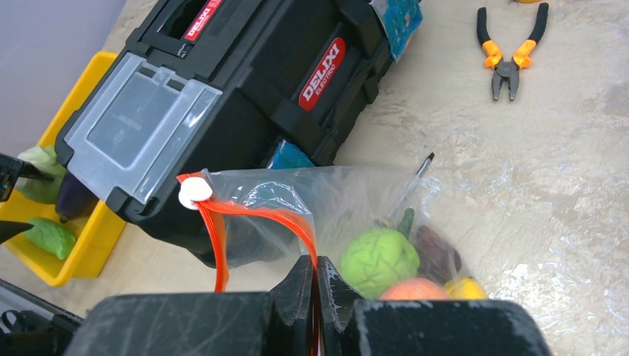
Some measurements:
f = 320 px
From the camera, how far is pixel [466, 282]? Approx. 12.4 in.
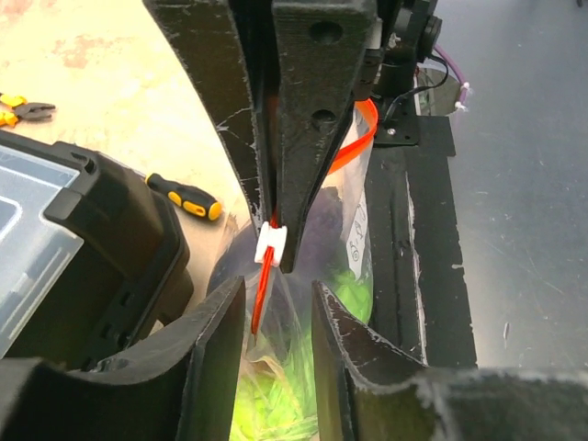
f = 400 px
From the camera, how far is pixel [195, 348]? Approx. 3.2 in.
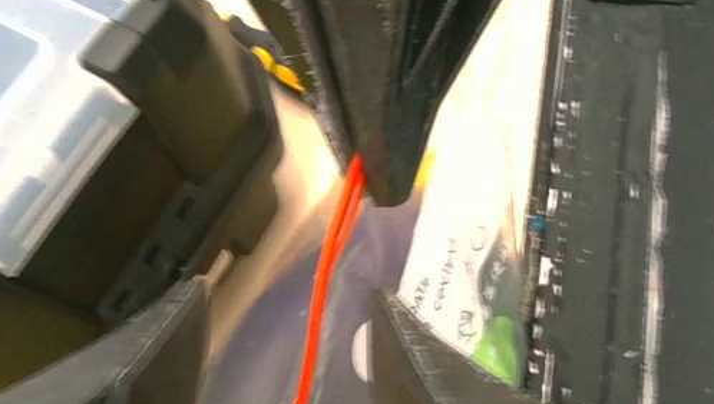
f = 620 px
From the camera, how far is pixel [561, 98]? Approx. 16.6 in.
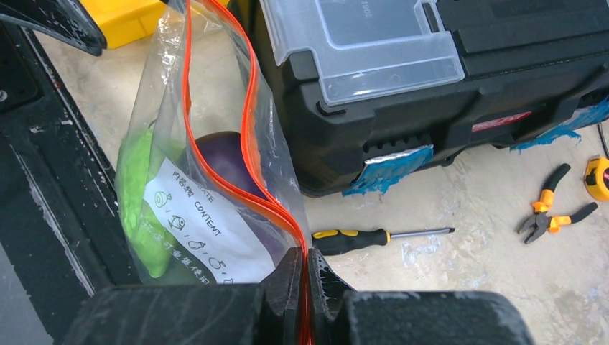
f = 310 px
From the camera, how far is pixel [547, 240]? Approx. 17.1 in.
